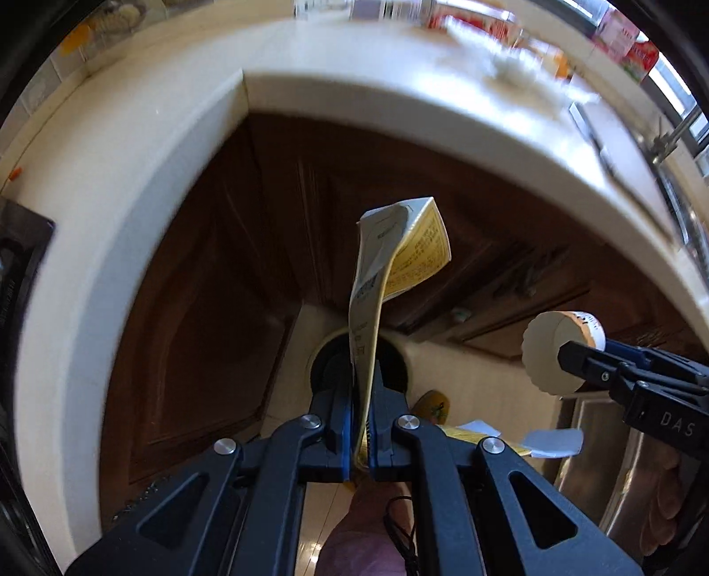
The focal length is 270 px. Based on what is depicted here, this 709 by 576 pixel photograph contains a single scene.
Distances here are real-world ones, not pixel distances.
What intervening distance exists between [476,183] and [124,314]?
29.3 cm

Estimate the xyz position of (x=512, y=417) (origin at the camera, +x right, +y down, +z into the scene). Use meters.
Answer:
(0.557, 0.407, 0.773)

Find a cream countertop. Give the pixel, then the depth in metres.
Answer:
[133, 222], 0.126 metres

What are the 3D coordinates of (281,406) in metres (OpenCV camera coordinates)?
(-0.211, 0.312, 0.748)

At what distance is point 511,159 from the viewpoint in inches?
6.31

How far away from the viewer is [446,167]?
198 millimetres

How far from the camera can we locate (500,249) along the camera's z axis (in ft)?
0.907

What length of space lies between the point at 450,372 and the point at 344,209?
26.23 inches

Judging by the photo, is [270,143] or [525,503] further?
[270,143]

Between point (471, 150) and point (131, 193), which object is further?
point (471, 150)

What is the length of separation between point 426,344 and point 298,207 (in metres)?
0.617

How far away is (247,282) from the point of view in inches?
16.33

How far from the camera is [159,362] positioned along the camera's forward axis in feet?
0.722

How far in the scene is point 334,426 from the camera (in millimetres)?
77

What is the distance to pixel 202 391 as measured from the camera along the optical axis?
1.136 ft

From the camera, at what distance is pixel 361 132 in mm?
188

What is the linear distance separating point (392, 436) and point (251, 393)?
616 mm

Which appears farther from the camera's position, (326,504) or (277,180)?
(326,504)
